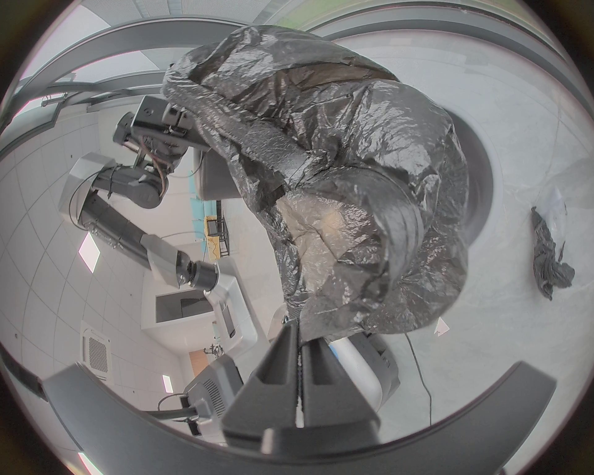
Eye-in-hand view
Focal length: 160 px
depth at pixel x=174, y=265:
357 millimetres
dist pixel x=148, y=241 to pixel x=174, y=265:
97 millimetres
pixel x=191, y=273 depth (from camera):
399 millimetres
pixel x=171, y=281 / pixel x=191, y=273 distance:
60 millimetres
